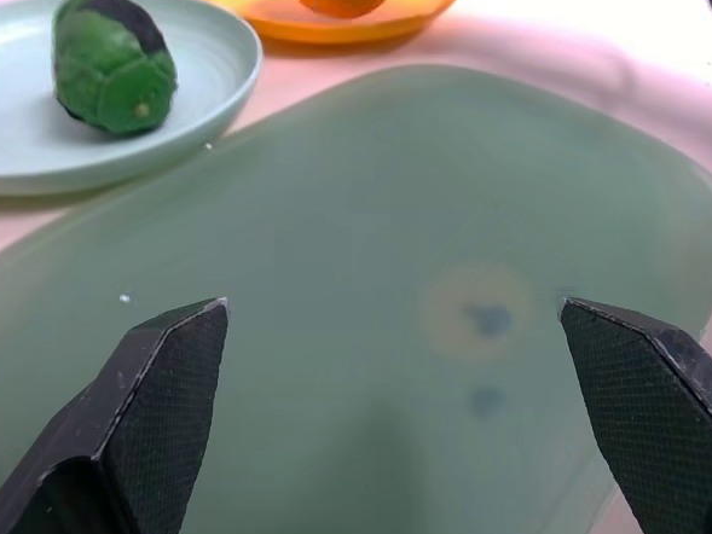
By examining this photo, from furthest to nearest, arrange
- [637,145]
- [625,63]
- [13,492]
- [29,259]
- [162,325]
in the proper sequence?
[625,63] > [637,145] > [29,259] > [162,325] > [13,492]

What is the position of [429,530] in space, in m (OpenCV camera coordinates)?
(0.019, 0.069, 0.122)

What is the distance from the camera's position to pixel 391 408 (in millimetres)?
147

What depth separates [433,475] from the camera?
13.3 cm

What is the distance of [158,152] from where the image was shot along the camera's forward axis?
0.699ft

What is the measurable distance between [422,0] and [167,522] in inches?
15.01

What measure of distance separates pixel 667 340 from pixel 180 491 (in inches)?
3.08

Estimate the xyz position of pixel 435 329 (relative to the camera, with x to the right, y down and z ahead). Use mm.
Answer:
(28, 22, 169)

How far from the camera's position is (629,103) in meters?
0.280

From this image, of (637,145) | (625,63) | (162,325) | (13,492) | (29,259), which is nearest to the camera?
(13,492)

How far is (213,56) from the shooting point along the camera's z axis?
0.965 feet

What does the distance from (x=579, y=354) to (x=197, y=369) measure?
7.3 cm

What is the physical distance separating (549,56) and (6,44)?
348 millimetres

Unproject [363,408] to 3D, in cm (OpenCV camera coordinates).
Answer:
(0.2, 4.4, 14.6)

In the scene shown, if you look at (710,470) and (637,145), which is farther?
(637,145)

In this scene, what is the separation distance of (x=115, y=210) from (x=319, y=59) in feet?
0.560

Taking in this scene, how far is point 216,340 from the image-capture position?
0.095 metres

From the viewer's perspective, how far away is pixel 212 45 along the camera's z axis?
0.298 metres

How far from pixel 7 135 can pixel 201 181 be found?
0.375 ft

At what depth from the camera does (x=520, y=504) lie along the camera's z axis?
128 mm

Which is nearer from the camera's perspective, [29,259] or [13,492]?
[13,492]

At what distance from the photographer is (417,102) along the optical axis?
273 millimetres

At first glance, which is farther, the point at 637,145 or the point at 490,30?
the point at 490,30
